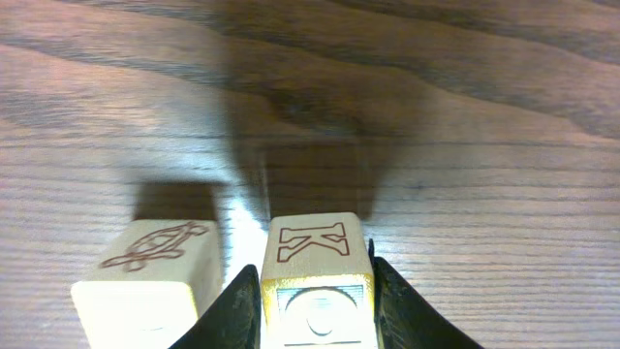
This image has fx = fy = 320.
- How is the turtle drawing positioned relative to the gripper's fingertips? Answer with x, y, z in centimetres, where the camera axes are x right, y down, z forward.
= (-4.5, -1.3, -0.1)
